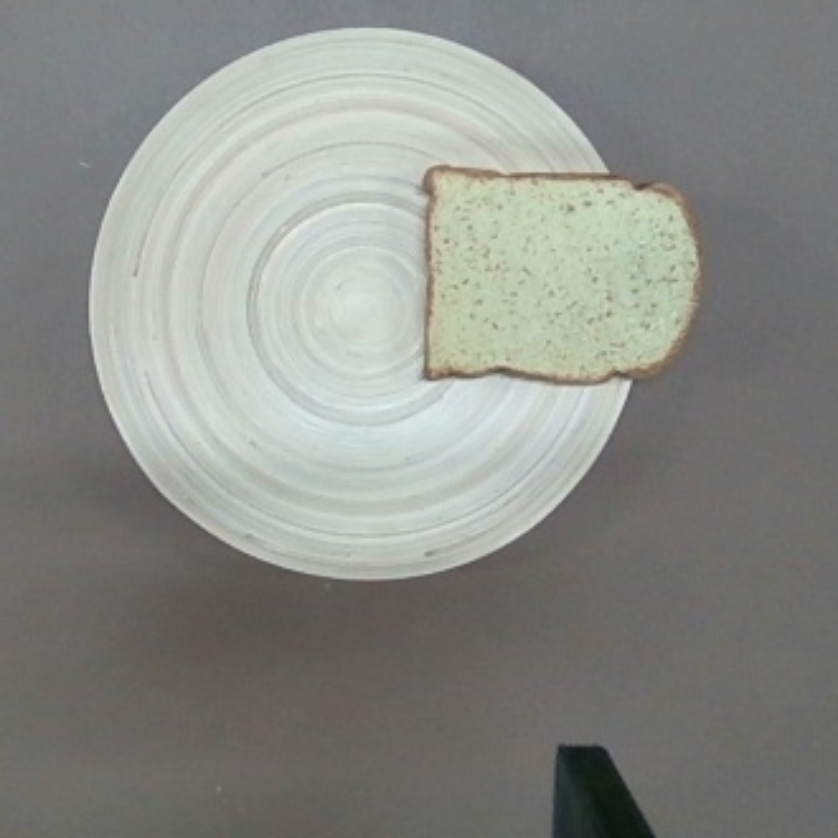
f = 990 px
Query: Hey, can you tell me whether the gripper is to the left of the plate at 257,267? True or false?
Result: False.
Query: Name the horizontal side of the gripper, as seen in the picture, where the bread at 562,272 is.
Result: Right.
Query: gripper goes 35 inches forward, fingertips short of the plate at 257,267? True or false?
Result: False.
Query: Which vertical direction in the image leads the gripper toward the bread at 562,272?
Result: Up.
